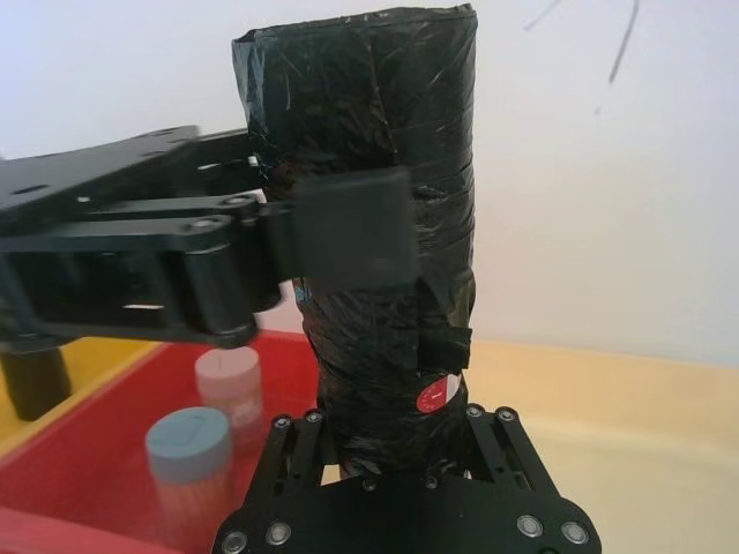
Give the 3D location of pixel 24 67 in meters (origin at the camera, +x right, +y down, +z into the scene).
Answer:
(-0.383, -0.232, 0.497)

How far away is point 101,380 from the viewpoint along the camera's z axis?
0.356 meters

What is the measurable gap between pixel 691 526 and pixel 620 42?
365 millimetres

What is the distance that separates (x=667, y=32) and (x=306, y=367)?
402mm

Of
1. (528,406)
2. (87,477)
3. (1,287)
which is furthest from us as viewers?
(528,406)

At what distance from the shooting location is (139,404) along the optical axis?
37.9 centimetres

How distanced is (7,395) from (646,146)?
2.032 feet

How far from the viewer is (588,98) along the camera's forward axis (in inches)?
14.49

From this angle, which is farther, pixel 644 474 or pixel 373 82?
pixel 644 474

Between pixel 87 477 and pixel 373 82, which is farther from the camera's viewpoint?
pixel 87 477

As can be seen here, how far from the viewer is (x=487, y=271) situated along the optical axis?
1.481ft

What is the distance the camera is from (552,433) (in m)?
0.403

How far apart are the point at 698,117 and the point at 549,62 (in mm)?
124

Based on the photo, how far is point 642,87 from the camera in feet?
1.167

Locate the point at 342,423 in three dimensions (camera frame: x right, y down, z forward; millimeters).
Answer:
(-9, 45, 138)

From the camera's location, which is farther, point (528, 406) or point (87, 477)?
point (528, 406)

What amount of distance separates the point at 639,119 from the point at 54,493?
1.693 ft

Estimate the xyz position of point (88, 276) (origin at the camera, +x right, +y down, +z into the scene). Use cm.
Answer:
(-4.5, 0.0, 7.2)

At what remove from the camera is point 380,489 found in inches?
4.49

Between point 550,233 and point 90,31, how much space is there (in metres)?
0.506

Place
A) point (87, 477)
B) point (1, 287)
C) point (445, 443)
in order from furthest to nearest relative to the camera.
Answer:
point (87, 477) > point (445, 443) > point (1, 287)

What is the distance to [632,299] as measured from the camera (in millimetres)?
427

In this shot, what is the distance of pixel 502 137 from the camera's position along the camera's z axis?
0.399 m
